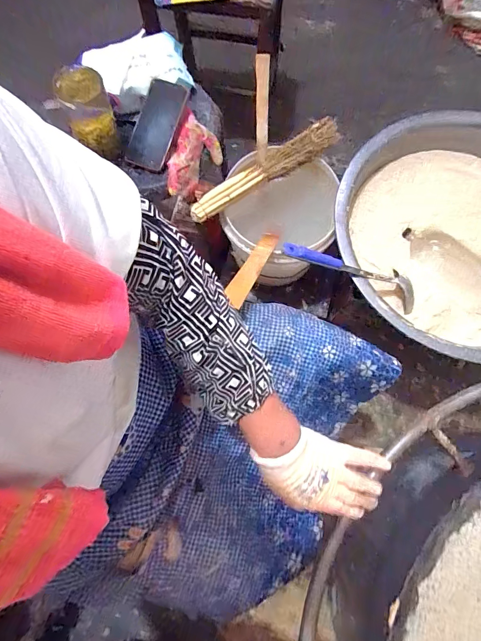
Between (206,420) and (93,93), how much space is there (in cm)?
64.4

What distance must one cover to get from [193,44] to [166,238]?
3.974ft

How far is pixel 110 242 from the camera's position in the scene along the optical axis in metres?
0.25

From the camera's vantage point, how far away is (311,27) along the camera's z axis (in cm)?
128.7

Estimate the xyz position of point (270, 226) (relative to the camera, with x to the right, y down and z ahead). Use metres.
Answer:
(0.068, -0.217, 0.779)

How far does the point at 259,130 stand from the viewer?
738 mm

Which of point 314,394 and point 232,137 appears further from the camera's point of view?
point 232,137

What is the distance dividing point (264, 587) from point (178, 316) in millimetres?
445

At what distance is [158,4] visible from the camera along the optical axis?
2.787ft

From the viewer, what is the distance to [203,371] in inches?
14.74

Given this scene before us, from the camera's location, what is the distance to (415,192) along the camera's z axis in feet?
2.55

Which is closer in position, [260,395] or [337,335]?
[260,395]

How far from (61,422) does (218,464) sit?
0.932 feet

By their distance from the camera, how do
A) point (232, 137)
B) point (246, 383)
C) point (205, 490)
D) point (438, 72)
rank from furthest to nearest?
point (438, 72)
point (232, 137)
point (205, 490)
point (246, 383)

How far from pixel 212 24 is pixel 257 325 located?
1.11m

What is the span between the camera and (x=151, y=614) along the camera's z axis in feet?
2.91

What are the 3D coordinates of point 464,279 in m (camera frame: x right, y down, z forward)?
(0.471, -0.088, 0.719)

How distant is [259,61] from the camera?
646 millimetres

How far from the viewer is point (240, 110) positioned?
43.80 inches

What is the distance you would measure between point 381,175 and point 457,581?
746mm

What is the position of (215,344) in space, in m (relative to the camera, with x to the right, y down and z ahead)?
(-0.025, 0.024, 0.349)

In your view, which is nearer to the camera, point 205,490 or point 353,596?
point 205,490

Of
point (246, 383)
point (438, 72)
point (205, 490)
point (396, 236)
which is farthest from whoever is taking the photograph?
point (438, 72)
